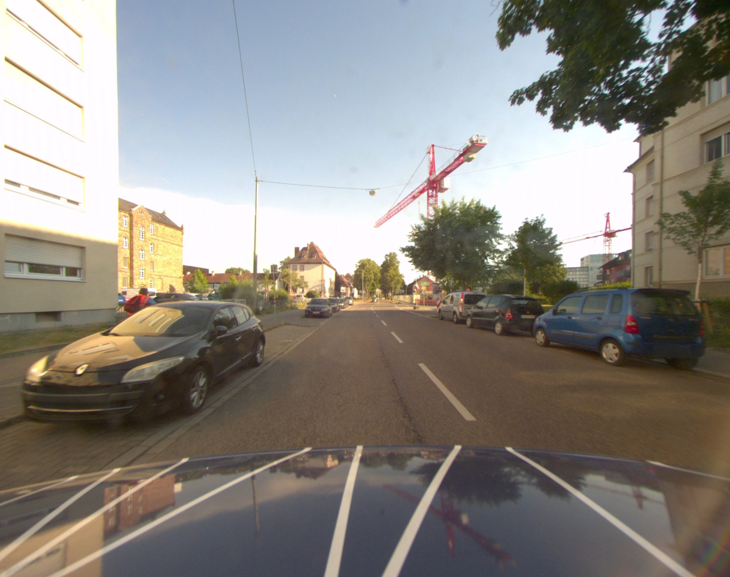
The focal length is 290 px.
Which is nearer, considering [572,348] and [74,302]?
[572,348]

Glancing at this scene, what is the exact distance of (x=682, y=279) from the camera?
16678mm

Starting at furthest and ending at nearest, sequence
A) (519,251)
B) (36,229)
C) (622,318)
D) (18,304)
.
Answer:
(519,251) > (36,229) > (18,304) > (622,318)

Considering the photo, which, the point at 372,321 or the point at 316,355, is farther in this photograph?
the point at 372,321

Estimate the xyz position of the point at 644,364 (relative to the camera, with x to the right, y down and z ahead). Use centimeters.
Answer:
(544, 148, 569)

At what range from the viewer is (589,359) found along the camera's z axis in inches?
263

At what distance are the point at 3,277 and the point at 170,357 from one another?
1030 centimetres

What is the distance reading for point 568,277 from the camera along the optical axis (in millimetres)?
39283

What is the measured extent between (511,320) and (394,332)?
5404 millimetres

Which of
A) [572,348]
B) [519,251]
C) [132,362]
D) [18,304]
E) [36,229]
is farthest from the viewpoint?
[519,251]

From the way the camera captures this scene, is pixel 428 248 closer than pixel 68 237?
No

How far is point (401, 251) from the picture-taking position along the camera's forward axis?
2858 cm

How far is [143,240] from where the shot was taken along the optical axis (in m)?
57.2

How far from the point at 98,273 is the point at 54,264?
1521 mm

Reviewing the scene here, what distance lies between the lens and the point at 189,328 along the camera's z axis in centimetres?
612

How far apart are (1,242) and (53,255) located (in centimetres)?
159

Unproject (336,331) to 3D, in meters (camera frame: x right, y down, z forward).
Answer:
(-1.39, 2.07, 13.89)

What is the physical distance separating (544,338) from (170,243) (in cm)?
7616

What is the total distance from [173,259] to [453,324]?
70547 mm

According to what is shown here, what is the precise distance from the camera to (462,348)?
9.48m

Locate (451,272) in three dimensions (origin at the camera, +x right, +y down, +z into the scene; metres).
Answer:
(8.11, -1.48, 27.51)

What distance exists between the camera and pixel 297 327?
15.3 meters

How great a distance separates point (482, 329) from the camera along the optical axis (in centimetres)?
1218
